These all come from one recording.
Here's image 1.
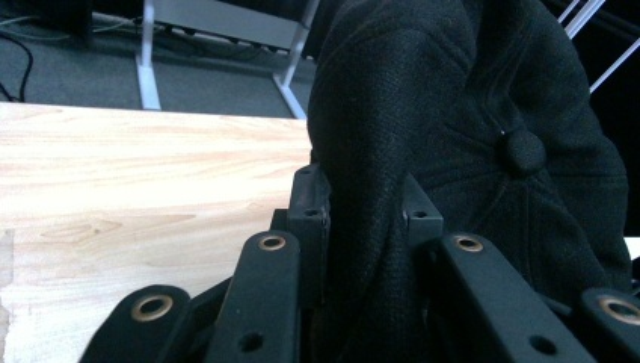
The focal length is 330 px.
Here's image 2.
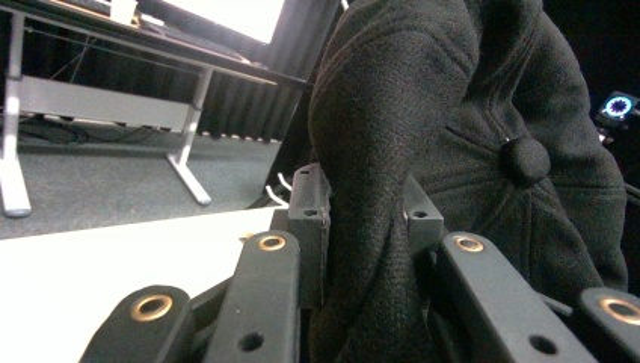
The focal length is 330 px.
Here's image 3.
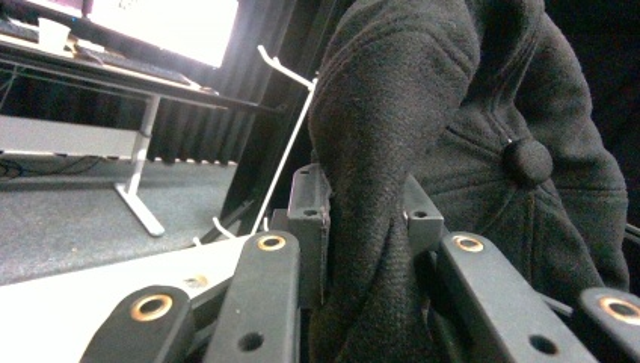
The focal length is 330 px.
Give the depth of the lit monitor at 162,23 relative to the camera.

The depth is 1.412 m.

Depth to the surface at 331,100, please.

Close to 0.090 m.

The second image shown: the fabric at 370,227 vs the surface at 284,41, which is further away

The surface at 284,41 sits farther back.

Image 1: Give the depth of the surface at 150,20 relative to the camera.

Roughly 1.348 m.

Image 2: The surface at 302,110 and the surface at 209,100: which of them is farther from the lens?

My answer is the surface at 209,100.

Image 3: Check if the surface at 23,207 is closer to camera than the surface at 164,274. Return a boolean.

False

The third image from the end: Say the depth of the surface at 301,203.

0.086 m.

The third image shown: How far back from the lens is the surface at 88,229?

About 1.398 m from the camera.

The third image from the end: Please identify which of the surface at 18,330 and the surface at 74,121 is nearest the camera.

Should be the surface at 18,330.

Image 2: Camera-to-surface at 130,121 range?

Its depth is about 1.549 m.

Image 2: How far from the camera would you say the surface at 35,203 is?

Its depth is about 1.208 m.

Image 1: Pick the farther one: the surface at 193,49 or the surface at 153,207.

The surface at 193,49 is deeper.

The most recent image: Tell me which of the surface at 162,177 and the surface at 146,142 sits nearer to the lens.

Closer: the surface at 146,142

